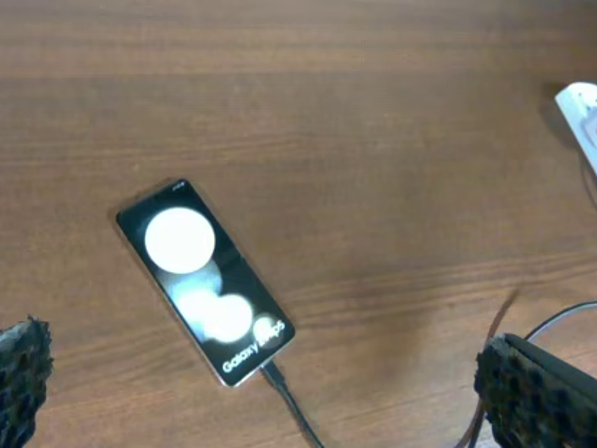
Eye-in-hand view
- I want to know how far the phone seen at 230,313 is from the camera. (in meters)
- About 0.370 m.
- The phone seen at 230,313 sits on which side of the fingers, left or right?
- Left, I think.
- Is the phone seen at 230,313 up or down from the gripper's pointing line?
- You'd move down.
